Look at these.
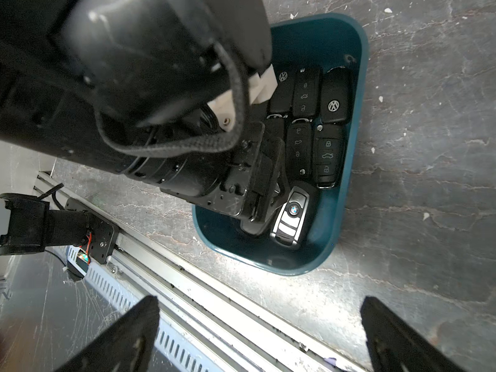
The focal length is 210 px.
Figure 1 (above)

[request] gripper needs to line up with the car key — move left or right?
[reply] Right
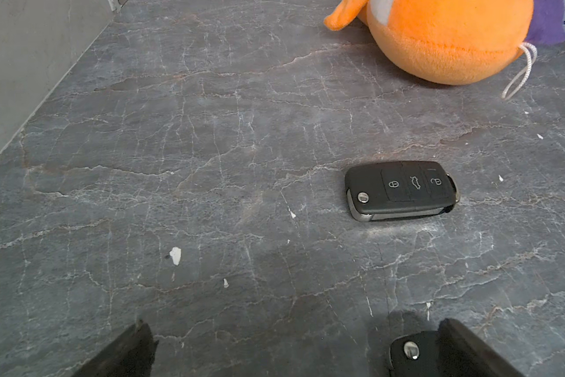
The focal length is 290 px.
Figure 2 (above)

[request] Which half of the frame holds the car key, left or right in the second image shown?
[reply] Right
